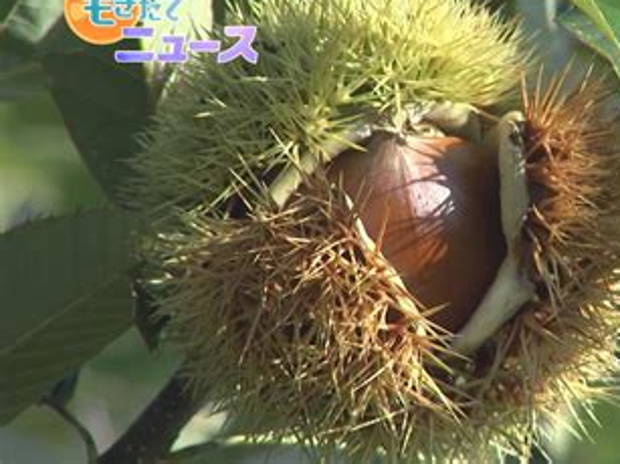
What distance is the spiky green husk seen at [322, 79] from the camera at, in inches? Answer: 18.6 in
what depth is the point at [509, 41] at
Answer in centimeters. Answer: 49.1 cm
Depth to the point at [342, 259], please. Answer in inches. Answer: 18.2 in
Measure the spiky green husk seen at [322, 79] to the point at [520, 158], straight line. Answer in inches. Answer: 1.4 in
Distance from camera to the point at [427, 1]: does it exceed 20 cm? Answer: yes
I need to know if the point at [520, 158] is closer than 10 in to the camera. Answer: no
